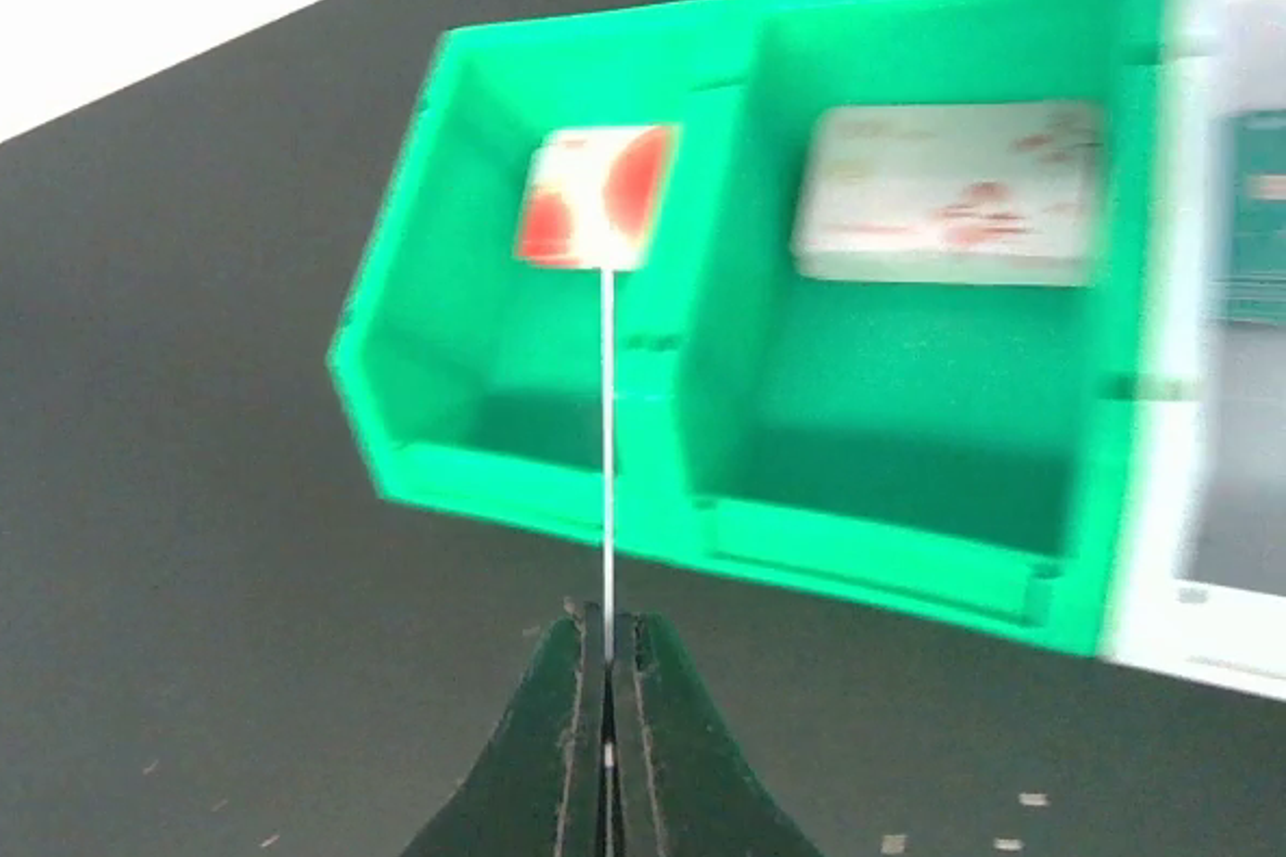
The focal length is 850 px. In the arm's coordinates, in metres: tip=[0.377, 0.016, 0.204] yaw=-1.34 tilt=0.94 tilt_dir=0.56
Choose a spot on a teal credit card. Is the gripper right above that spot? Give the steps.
Teal credit card: pixel (1254, 293)
Where the gripper would land: (863, 705)
Offset right in the image ≈ 0.124 m
Offset up in the image ≈ 0.107 m
Image right, in the arm's axes = (cos(yaw), sin(yaw)) = (cos(-1.34), sin(-1.34)) = (0.229, -0.973)
Image up, in the arm's axes = (-sin(yaw), cos(yaw)) = (0.973, 0.229)
Move = offset right × image right + offset up × image up = 0.124 × (0.229, -0.973) + 0.107 × (0.973, 0.229) = (0.133, -0.096) m
Target = tip + move = (0.377, 0.016) + (0.133, -0.096) = (0.510, -0.080) m
Length of the move = √(0.133² + (-0.096)²) = 0.164 m
Lined up (within 0.02 m)? 0.164 ≥ 0.02, so no
